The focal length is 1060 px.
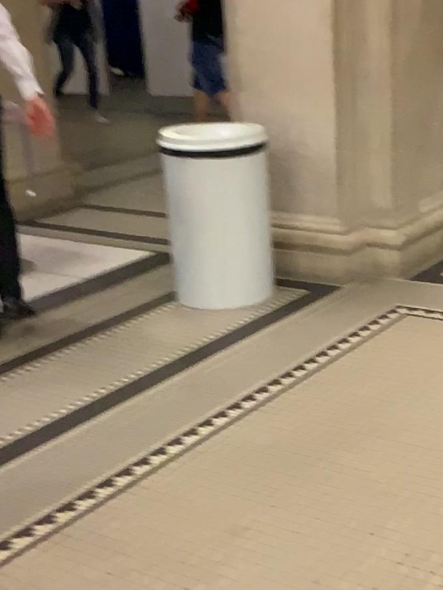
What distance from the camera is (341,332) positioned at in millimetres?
4193

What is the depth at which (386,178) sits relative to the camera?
4.97 m

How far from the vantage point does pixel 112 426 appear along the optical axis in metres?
3.46

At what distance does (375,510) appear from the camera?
9.22 feet

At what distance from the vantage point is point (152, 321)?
4.46m

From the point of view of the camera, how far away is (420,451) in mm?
3138

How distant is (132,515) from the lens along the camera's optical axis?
287 cm

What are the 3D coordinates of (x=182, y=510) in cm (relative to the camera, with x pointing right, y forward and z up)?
(-11, 288, -59)

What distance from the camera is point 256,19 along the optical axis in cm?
484

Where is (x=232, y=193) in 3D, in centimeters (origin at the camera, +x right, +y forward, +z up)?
(5, 450, 42)

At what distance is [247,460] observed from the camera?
10.3ft
